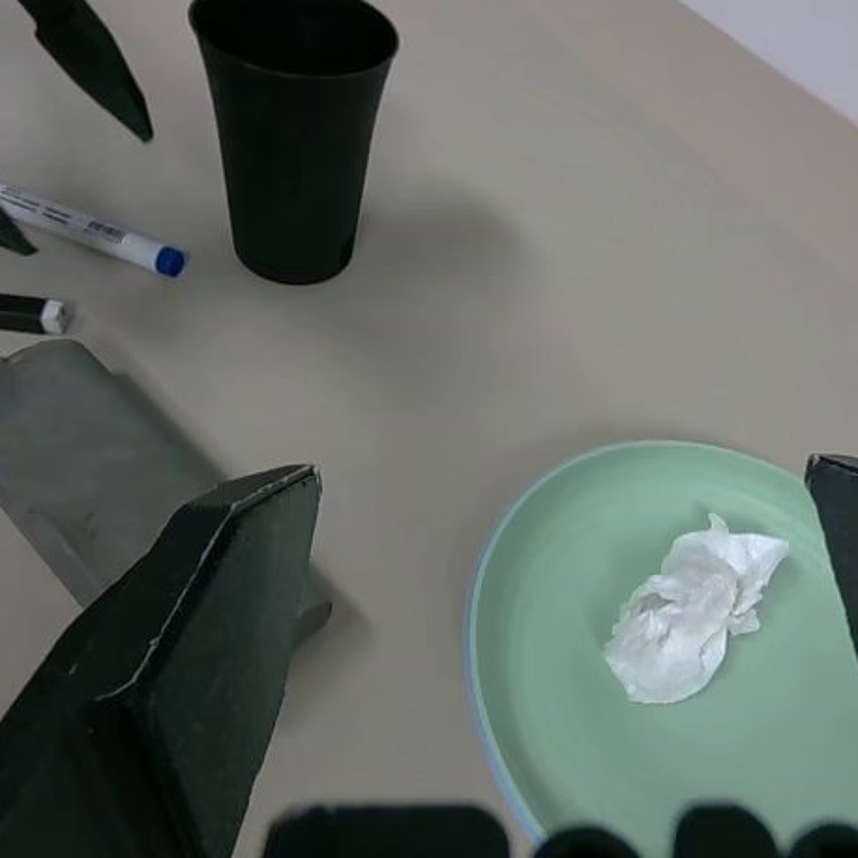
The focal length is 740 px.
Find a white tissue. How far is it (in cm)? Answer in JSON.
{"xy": [665, 650], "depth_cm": 26.6}
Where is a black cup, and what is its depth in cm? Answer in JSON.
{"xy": [295, 51], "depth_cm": 33.0}
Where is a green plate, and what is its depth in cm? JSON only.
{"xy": [785, 737], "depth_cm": 26.5}
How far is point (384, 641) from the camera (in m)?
0.26
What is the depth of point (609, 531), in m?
0.30
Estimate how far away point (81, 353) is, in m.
0.29
